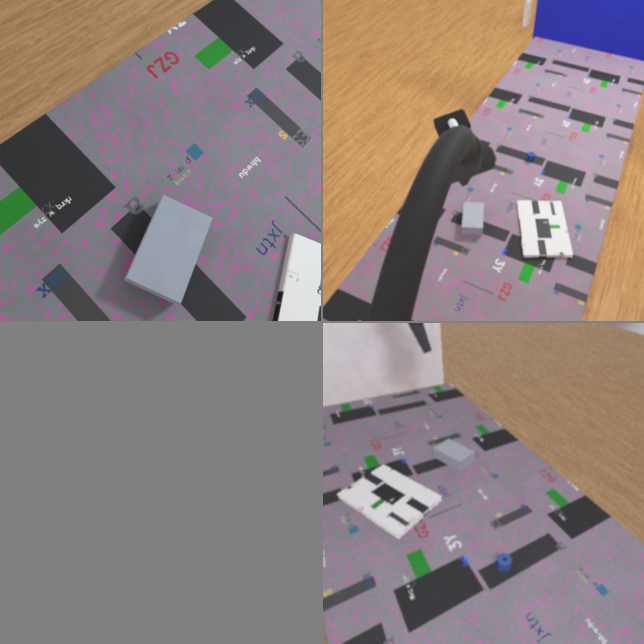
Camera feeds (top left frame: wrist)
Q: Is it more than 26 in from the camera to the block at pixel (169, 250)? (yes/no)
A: no
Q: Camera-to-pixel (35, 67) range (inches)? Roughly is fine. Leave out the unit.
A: 44
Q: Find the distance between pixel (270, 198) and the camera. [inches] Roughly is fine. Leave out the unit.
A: 16
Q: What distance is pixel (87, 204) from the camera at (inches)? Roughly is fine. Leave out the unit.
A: 14
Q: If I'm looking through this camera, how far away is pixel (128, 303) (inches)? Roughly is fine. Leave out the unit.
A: 13
